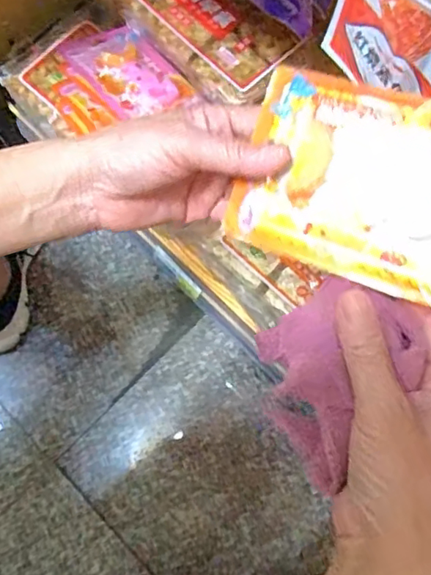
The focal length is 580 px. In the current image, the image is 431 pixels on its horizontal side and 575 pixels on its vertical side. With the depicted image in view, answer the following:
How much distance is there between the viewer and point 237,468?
0.768 m

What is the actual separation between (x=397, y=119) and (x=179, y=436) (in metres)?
0.591

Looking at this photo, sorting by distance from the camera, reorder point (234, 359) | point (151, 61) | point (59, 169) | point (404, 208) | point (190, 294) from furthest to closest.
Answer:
point (234, 359)
point (190, 294)
point (151, 61)
point (59, 169)
point (404, 208)

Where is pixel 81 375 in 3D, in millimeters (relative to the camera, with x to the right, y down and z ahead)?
(-182, 117, 809)

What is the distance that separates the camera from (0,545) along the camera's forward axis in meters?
0.758

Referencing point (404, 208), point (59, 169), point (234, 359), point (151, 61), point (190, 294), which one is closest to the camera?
point (404, 208)

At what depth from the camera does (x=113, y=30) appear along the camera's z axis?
63.6cm

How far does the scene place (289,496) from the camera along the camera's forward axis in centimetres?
75.3

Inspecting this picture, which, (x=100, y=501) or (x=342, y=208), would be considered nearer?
(x=342, y=208)

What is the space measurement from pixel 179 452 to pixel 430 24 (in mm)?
612

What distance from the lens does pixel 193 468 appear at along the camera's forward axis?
0.773 m

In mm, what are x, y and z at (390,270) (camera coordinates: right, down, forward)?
(87, -9, 281)

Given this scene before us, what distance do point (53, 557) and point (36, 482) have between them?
0.300 ft

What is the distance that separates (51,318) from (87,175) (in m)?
0.564

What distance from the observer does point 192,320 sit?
80.6 centimetres

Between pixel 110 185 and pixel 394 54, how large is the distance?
0.215 metres

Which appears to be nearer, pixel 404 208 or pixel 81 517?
pixel 404 208

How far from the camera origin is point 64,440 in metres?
0.788

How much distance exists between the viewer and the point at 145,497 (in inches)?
30.09

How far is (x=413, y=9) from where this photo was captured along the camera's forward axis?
33.2 cm

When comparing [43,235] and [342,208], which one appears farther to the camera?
[43,235]

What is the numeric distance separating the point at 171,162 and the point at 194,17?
0.386m

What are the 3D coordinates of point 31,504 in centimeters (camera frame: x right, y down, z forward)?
(-23.2, 27.3, 76.8)
